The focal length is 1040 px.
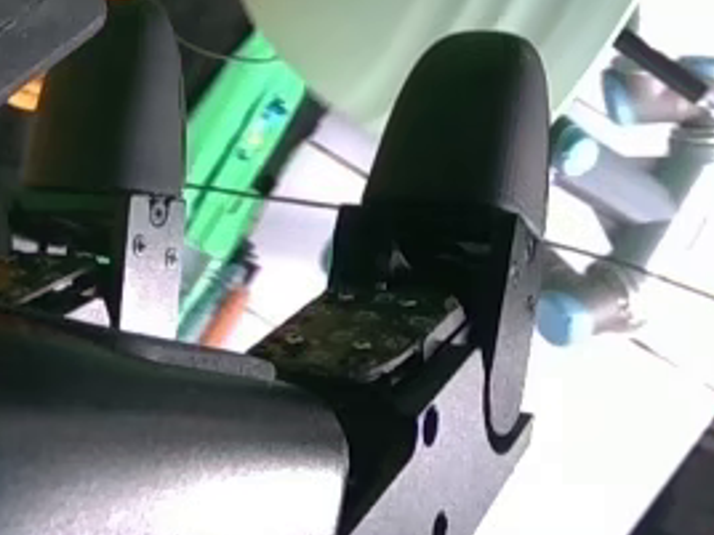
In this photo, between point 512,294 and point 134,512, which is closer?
point 134,512

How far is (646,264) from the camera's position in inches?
74.43

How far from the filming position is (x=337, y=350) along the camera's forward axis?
14.0cm

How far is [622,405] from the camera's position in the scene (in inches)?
86.14

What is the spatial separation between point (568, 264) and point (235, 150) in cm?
94.9

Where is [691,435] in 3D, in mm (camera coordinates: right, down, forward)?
(699, 347, 2190)

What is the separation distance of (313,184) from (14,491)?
6.534 ft

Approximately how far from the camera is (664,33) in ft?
6.673

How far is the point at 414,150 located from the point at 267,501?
0.255 ft

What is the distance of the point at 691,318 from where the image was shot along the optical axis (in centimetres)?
213.2

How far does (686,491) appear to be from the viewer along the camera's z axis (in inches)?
188.60

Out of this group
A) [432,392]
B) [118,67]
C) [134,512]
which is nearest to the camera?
[134,512]

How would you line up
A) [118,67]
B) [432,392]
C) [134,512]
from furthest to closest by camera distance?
1. [118,67]
2. [432,392]
3. [134,512]

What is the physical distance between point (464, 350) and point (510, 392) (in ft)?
0.055

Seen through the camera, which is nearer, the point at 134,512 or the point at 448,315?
the point at 134,512

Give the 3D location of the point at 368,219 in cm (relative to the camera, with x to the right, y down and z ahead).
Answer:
(0.2, -0.8, 16.1)

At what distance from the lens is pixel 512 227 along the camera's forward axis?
0.152 metres

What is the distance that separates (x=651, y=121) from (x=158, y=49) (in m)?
1.803

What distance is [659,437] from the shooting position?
220.1 cm

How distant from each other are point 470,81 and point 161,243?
0.059m

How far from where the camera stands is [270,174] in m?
1.477

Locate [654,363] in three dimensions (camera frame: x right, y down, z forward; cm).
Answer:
(61.6, 19.6, 216.1)
